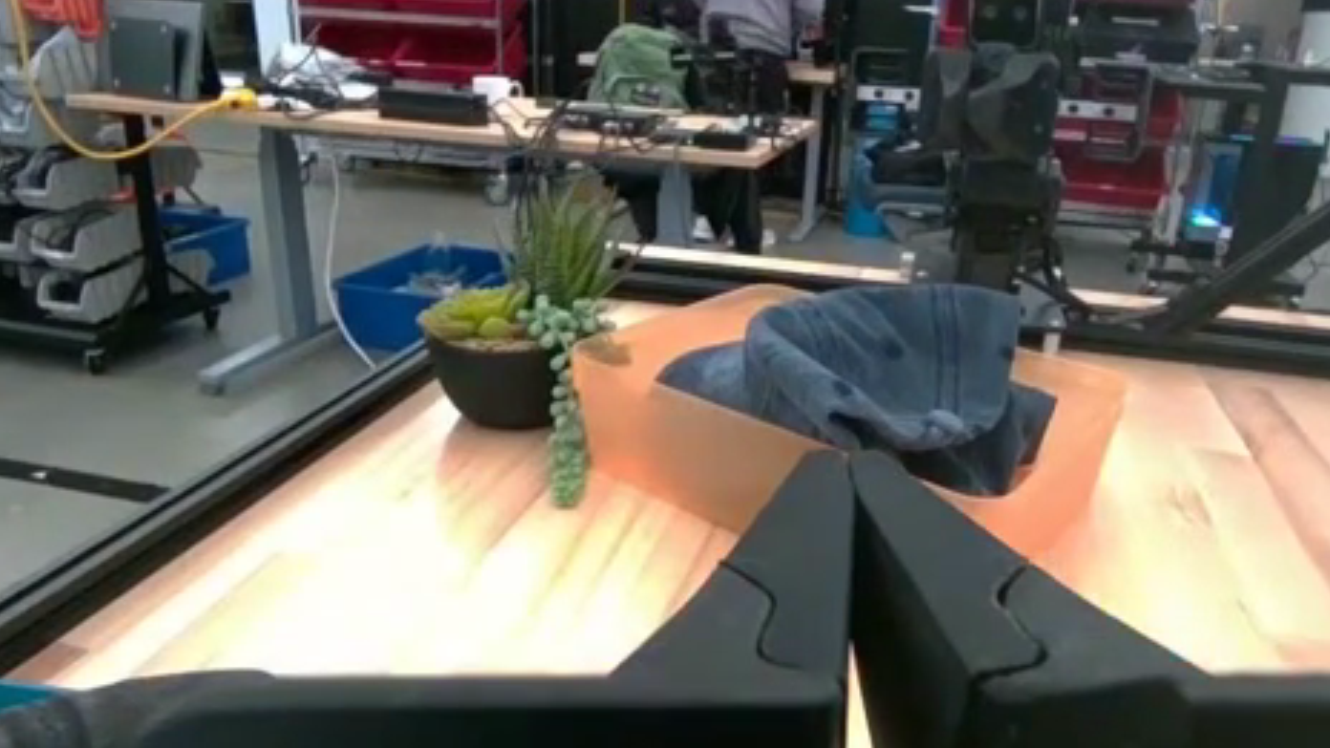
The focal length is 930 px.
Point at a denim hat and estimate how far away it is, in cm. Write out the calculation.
Pixel: (887, 374)
Opposite edges: (760, 312), (1051, 418)
Size in pixels = sqrt((1051 - 760)**2 + (418 - 312)**2) = 310 px
Real size ~ 16.7 cm
Distance from the camera = focal length * real size / size in pixels = 930 * 16.7 / 310 = 50.1 cm
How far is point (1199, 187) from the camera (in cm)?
362.6
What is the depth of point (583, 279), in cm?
55.4
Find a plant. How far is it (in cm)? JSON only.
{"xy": [537, 322], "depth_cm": 51.8}
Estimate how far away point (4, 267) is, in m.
2.84
